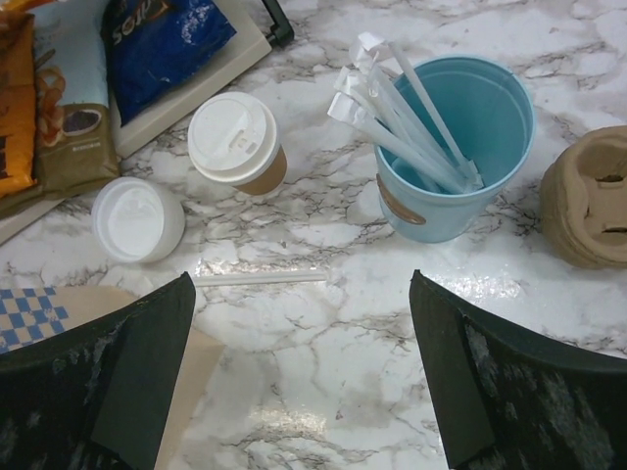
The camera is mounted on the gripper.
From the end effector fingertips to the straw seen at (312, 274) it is 0.26 meters.
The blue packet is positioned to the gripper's left.
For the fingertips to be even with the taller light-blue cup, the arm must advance 0.19 meters.
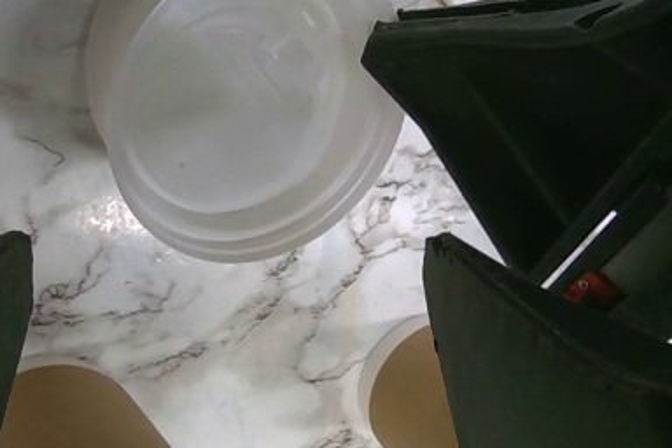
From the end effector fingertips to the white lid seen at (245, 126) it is 0.06 meters.
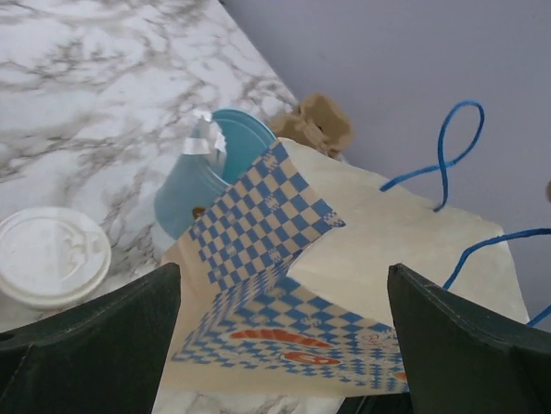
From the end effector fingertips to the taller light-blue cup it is 0.26 meters.
